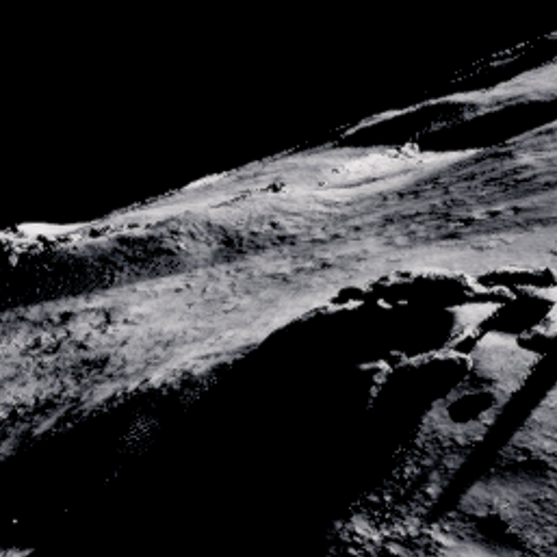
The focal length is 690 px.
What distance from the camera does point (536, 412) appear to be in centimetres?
953

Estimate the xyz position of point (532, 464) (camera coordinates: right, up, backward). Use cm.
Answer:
(326, -237, -874)

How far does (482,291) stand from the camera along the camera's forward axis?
11.6 m

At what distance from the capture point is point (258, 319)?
20.4 metres

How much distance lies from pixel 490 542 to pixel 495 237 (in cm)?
1273

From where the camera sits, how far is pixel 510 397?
10.1 metres

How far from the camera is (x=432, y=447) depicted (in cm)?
970

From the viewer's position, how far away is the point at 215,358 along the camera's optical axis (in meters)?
15.7

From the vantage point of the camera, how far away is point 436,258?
1932 centimetres

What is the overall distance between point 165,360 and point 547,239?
33.7 ft

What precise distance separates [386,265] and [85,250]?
25.1 meters

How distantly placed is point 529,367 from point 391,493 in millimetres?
3061

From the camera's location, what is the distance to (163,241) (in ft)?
132

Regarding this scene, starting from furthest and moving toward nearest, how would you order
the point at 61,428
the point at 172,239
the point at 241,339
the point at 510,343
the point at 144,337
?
the point at 172,239, the point at 144,337, the point at 241,339, the point at 61,428, the point at 510,343

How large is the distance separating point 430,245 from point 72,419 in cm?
1104

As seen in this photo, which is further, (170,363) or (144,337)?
(144,337)

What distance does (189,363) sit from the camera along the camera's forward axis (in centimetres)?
1655

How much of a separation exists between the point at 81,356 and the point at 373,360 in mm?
17269

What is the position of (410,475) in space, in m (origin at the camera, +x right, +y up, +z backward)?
(1.81, -2.57, -9.39)

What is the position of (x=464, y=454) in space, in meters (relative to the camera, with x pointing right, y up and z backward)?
(2.55, -2.34, -9.36)

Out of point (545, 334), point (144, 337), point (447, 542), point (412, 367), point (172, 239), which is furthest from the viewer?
point (172, 239)

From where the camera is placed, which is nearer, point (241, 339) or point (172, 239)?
point (241, 339)

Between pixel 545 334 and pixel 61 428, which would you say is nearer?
pixel 545 334
